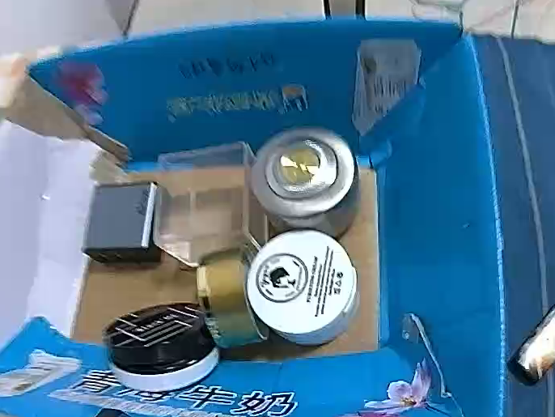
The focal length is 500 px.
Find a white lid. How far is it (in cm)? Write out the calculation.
Location: (302, 287)
Endpoints: (302, 231), (302, 346)
Apparent span = 346 − 231 = 115 px
Actual span ≈ 7.2 cm
Distance = focal length × actual span / apparent span = 500 × 7.2 / 115 = 31.3 cm
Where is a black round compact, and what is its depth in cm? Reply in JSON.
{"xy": [163, 342], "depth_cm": 28.3}
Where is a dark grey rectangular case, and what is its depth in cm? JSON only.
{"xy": [120, 216], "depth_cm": 34.2}
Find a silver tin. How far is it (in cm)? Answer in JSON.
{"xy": [304, 180], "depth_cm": 30.7}
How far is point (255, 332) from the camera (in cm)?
29.8
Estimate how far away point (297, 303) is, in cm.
30.1
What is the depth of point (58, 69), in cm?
31.1
